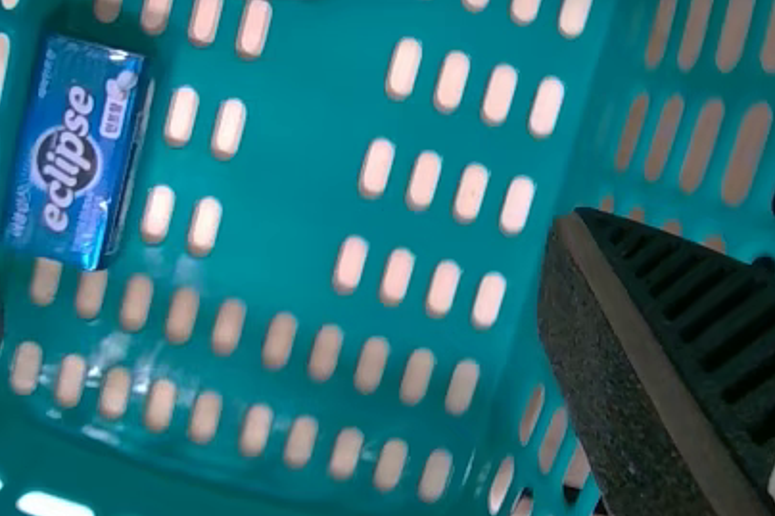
[request] Is the blue Eclipse pack under 10 centimetres wide? Write 1 for yes and 0 for no.
[reply] 1
[request] Determine whether the blue Eclipse pack must move left or right to become horizontally centred in the image.
[reply] right
